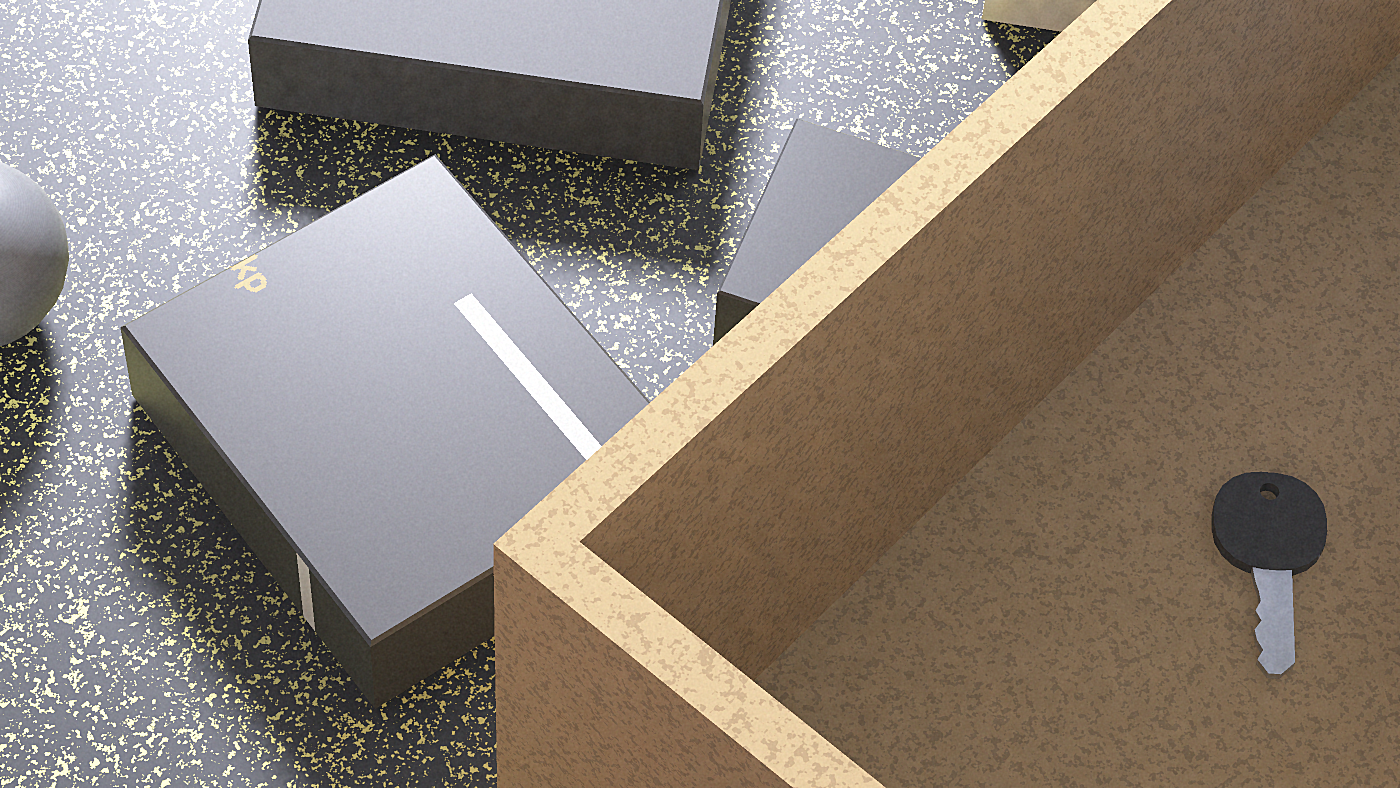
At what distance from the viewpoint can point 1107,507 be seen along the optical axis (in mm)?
703

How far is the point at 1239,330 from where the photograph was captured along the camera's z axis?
2.394 feet

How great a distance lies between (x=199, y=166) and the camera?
0.746m

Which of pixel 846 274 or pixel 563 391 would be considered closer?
pixel 846 274

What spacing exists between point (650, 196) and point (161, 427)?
0.392 feet

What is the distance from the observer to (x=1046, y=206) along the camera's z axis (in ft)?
2.106

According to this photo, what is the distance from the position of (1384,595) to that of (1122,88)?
0.425 ft

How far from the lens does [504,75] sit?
28.85 inches

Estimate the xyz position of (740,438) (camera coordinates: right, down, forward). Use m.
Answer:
(0.007, 0.008, 0.587)

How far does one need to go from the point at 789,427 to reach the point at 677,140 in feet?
0.501

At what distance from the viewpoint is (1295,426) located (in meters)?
0.717

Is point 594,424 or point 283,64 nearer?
point 594,424

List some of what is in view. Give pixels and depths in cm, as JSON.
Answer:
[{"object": "box", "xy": [381, 414], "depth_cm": 68.1}]

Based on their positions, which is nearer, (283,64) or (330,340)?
(330,340)

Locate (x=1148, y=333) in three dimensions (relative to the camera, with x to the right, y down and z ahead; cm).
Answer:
(9.5, -1.3, 72.8)

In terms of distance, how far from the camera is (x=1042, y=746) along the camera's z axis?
2.205 feet

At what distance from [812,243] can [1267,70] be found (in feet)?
0.330

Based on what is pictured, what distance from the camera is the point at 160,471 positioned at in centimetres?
70.2
